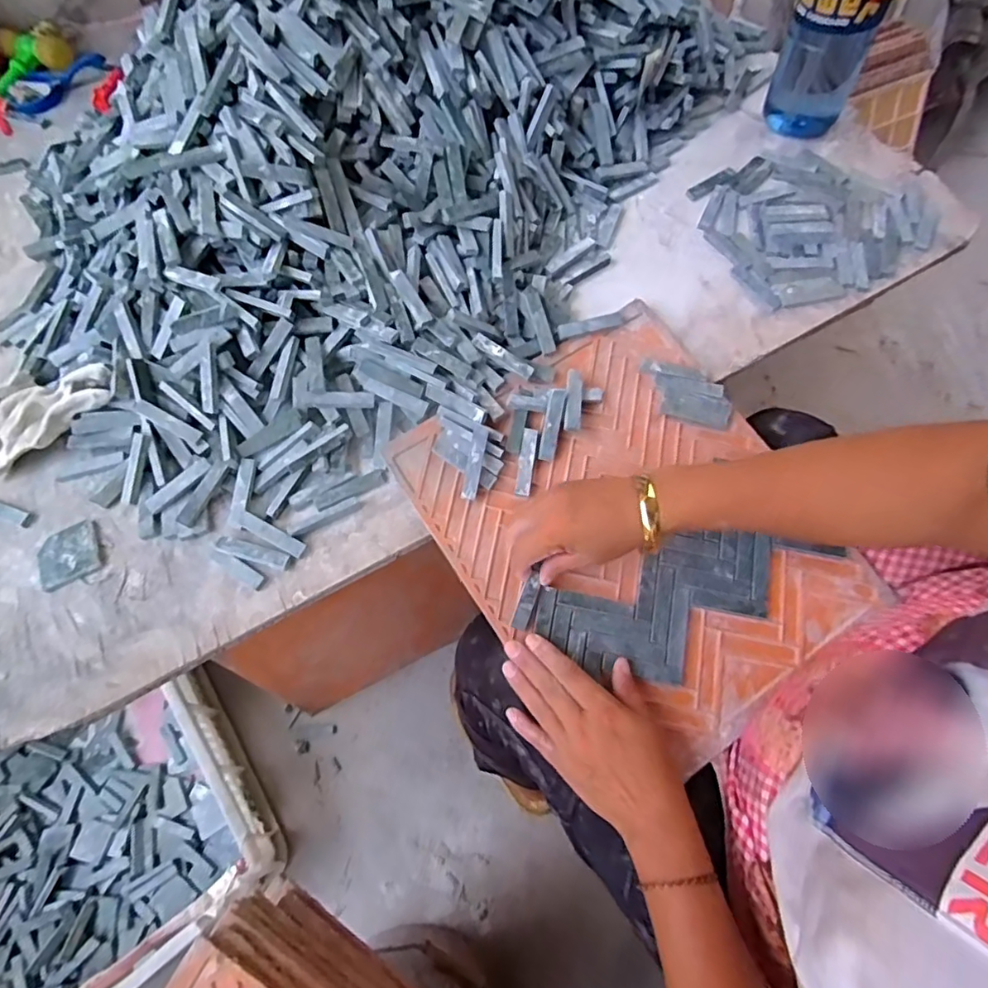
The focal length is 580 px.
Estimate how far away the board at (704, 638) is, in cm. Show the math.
Edge pixels: (434, 418), (715, 759)
Actual span ≈ 37.4 cm
Span in pixels = √((715 - 434)² + (759 - 418)²) = 442 px
Distance from the camera = focal length × actual span / span in pixels = 580 × 37.4 / 442 = 49.1 cm
